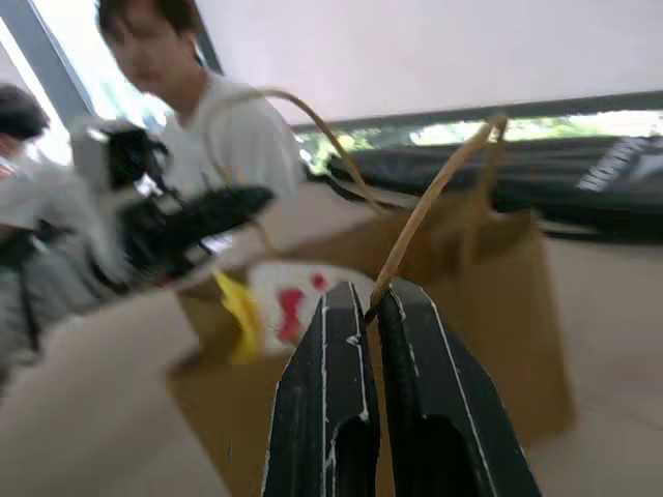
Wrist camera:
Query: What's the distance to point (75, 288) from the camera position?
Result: 303 millimeters
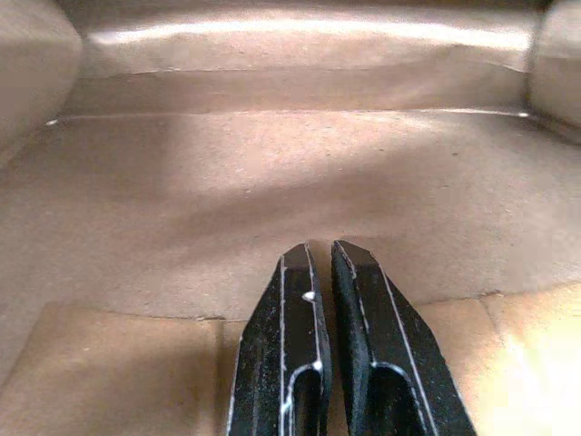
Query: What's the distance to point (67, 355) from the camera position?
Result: 83 millimeters
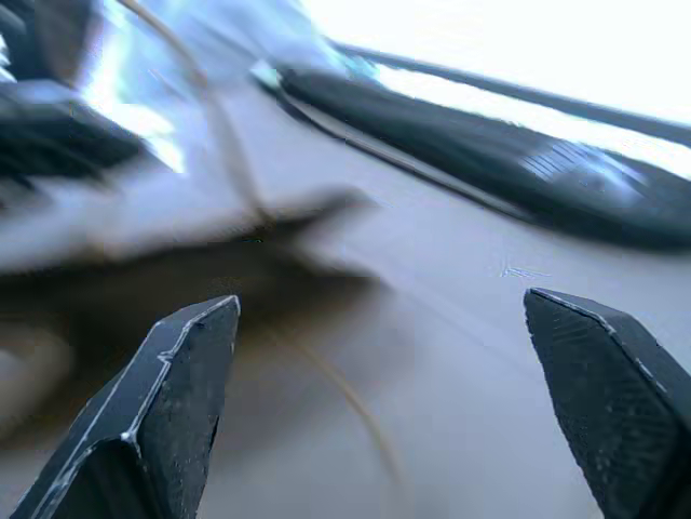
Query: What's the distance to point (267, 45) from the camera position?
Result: 835 millimeters
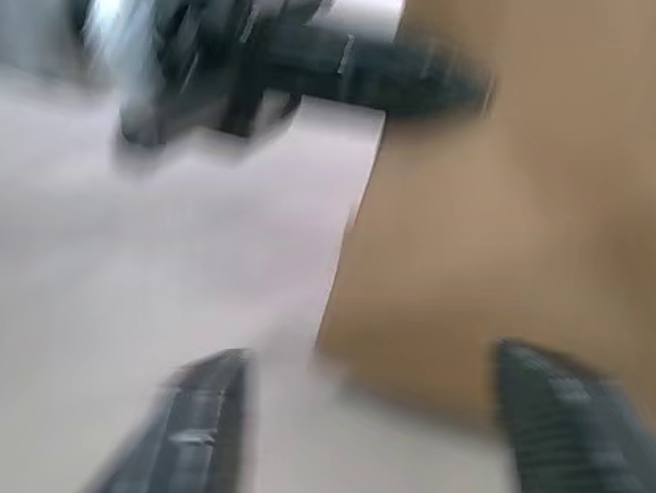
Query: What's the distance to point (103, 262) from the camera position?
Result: 250 millimeters
